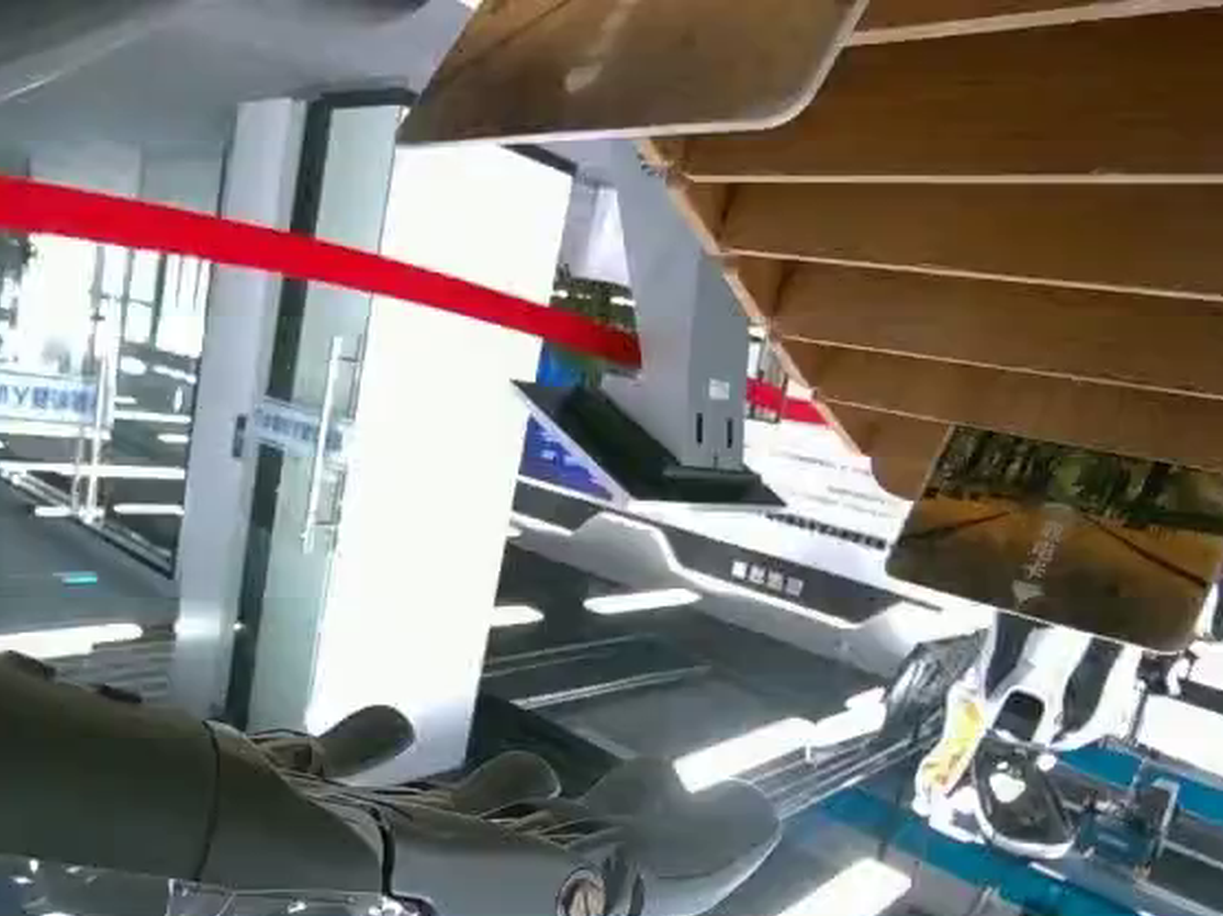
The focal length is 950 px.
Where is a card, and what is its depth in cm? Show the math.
Location: (1063, 532)
Edges: (1043, 621), (1089, 451)
Size in pixels = sqrt((1089 - 1043)^2 + (621 - 451)^2) = 176 px
Actual size ≈ 3.5 cm
Depth = focal length * actual size / size in pixels = 950 * 3.5 / 176 = 18.9 cm
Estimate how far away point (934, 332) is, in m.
0.177
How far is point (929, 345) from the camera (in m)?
0.177
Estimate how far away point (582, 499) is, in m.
9.601
